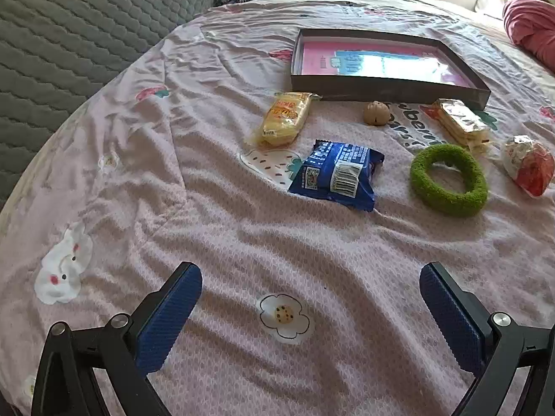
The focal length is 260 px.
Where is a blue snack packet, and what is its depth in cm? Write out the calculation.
Pixel: (337, 172)
Edges: (302, 163), (370, 180)
Size in the image = √((370 − 302)² + (180 − 163)²) = 70 px
Physical size ≈ 5.8 cm
Depth = focal length × physical size / size in the image = 260 × 5.8 / 70 = 21.5 cm
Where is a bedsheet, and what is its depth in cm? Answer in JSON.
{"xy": [153, 178], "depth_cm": 22.7}
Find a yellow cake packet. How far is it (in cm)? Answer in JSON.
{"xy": [282, 123], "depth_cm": 25.4}
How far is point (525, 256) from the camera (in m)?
0.160
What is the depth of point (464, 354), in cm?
6.1
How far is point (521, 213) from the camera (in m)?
0.192
